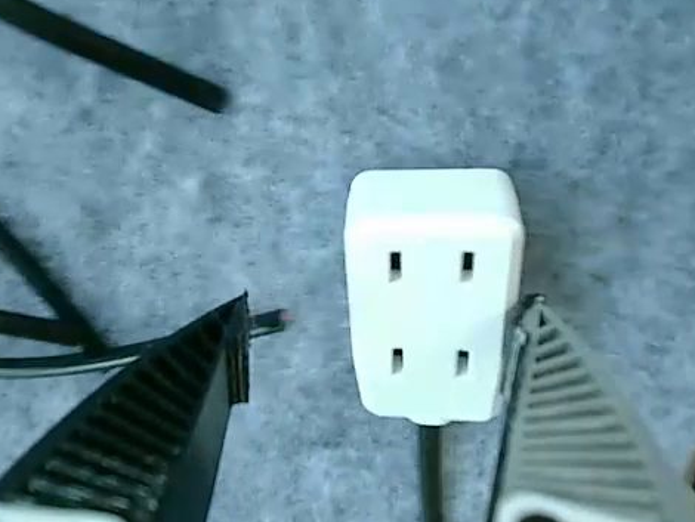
1. What's the z-distance of the double socket block at (432, 241) from the camera? Use a full sentence.
The camera sees the double socket block at (432, 241) at a depth of 11.2 centimeters.
2. i wonder if the double socket block at (432, 241) is wider than 6.5 centimeters
Nope.
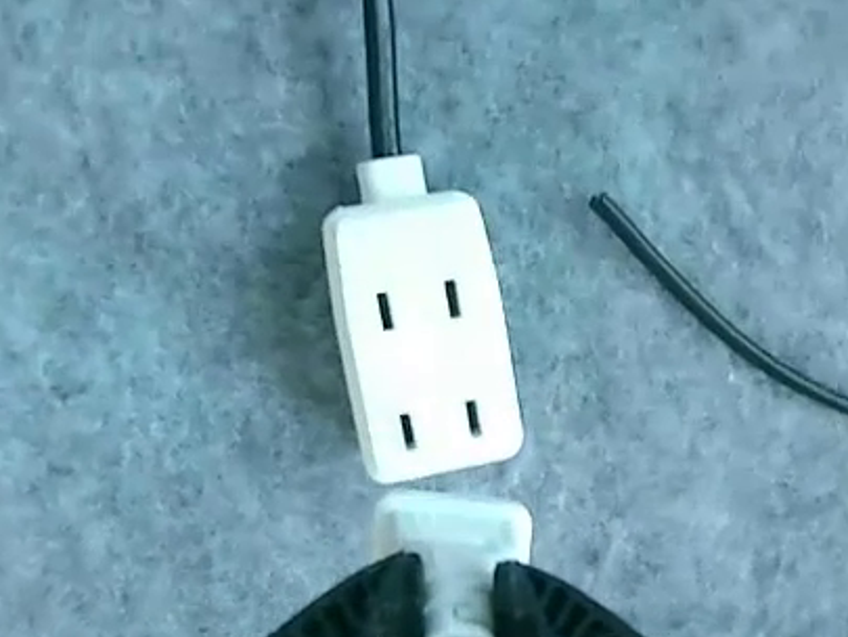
3. What's the z-distance of the white two-prong plug at (449, 537) from the camera? Use a full sentence.
The camera sees the white two-prong plug at (449, 537) at a depth of 13.2 centimeters.
4. i wonder if the outlet block at (424, 334) is wider than 1 centimeter
Yep.
